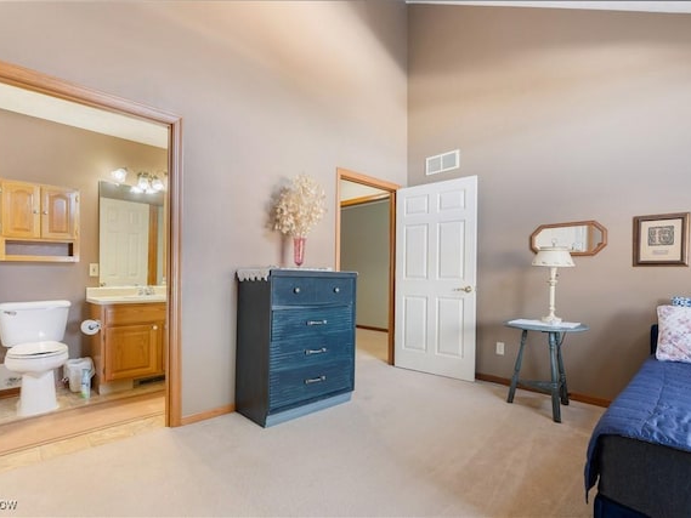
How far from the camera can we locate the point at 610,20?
293cm

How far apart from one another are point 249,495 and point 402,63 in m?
4.38

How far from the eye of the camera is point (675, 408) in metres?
1.41

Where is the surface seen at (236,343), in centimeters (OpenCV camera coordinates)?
(-80, 62, 263)

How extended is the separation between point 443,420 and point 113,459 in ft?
6.69

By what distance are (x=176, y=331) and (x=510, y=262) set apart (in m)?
2.89

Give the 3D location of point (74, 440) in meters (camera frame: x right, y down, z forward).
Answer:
(-1.65, 1.11, 2.17)

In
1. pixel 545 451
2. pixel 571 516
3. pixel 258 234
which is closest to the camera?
pixel 571 516

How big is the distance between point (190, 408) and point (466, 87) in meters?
3.84

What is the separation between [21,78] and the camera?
179cm

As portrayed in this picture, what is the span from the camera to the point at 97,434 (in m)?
2.25

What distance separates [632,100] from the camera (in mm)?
2840

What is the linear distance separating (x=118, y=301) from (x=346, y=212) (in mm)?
4932

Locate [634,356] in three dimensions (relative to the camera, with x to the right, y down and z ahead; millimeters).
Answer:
(2175, 732, 2775)

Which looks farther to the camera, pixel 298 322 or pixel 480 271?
pixel 480 271

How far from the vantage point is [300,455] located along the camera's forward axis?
2005 millimetres

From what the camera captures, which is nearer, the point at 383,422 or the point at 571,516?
the point at 571,516

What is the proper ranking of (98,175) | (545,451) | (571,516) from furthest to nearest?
(98,175) > (545,451) > (571,516)

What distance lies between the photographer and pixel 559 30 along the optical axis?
3184mm

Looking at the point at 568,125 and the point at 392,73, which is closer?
the point at 568,125

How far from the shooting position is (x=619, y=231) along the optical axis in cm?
287

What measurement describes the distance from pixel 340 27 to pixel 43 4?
7.96 ft

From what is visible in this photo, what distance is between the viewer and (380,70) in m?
3.93
